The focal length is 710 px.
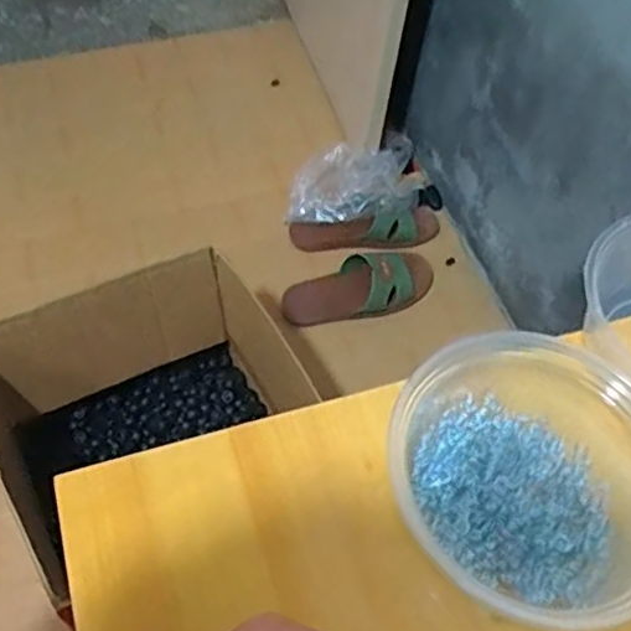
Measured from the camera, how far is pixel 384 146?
3.812 feet

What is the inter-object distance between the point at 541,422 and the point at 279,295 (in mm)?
649

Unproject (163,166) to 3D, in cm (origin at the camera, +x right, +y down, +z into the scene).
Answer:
(-25.8, -25.2, 117.9)

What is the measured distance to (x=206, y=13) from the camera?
1410 mm

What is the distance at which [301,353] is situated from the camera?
3.360 feet

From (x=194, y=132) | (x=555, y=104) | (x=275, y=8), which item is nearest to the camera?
(x=555, y=104)

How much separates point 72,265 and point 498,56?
68.6cm

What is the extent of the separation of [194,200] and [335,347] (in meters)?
0.35

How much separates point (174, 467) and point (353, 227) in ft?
2.39

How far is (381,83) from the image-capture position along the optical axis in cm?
104.7

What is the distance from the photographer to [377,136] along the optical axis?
1127mm

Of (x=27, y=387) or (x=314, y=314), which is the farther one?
(x=314, y=314)

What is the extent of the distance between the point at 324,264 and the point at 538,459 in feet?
2.37

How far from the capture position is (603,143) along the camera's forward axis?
2.588 ft

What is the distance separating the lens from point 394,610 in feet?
1.20

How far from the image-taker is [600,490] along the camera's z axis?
0.38 metres

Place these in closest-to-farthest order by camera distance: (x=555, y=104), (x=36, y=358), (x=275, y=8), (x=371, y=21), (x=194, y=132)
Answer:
1. (x=36, y=358)
2. (x=555, y=104)
3. (x=371, y=21)
4. (x=194, y=132)
5. (x=275, y=8)

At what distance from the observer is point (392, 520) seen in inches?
15.14

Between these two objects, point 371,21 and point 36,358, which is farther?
point 371,21

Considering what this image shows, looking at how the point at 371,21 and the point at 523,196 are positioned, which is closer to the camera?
the point at 523,196

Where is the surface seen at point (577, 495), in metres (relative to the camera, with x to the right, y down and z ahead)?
(0.133, 0.091, 0.378)

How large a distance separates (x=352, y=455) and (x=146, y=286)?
428mm

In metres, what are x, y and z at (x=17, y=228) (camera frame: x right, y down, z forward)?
(-0.472, -0.138, 1.094)
